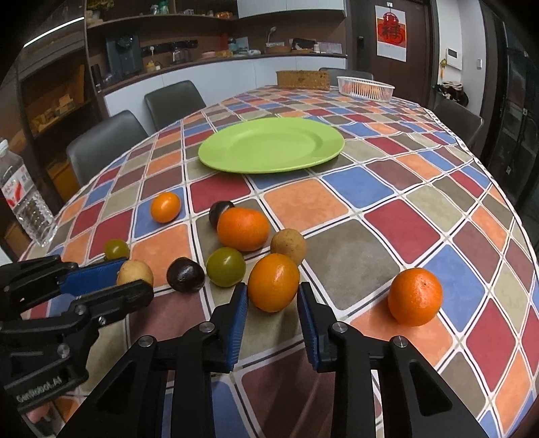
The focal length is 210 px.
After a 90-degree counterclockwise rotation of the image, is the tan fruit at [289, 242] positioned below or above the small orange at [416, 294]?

below

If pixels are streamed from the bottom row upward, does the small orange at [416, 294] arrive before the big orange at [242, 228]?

yes

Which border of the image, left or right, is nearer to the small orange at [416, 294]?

right

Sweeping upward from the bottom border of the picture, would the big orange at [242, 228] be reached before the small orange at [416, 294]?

no

